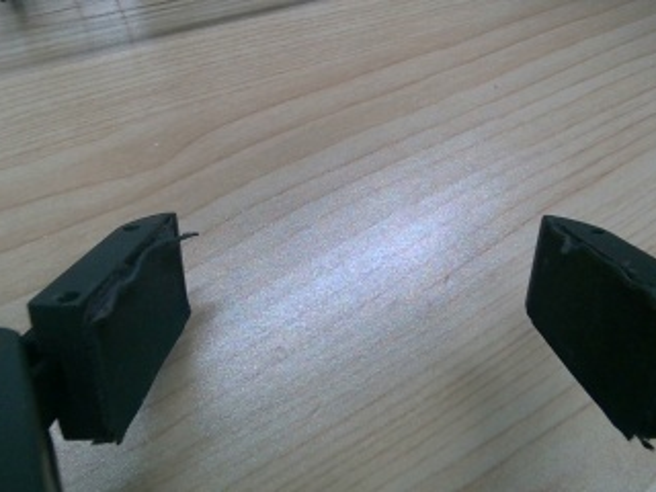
> If you stretched a string from the point at <60, 72> straight to the point at <525, 275>, how long would it be?
Roughly 15.8 centimetres.
> Find which of the point at <452, 29> and the point at <644, 193> lies farther from the camera.
The point at <452, 29>.
> closest to cam between the point at <89, 224> and the point at <60, 72>?
The point at <89, 224>.
> The point at <197, 31> and the point at <525, 275>: which of them is farther from the lens?
The point at <197, 31>.
> How far away from the viewer does the point at <370, 109> sit?
Roughly 15.1 centimetres.
